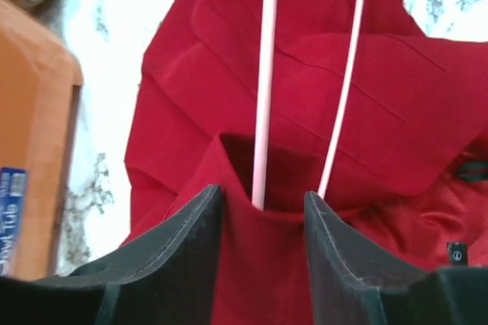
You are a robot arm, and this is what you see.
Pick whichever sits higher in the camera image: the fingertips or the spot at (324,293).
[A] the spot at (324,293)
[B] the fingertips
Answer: B
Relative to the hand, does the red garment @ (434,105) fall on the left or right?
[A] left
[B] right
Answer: B
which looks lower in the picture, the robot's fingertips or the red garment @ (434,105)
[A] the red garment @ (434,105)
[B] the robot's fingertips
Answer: B
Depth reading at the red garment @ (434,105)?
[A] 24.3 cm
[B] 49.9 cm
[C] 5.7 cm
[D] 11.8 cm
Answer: A
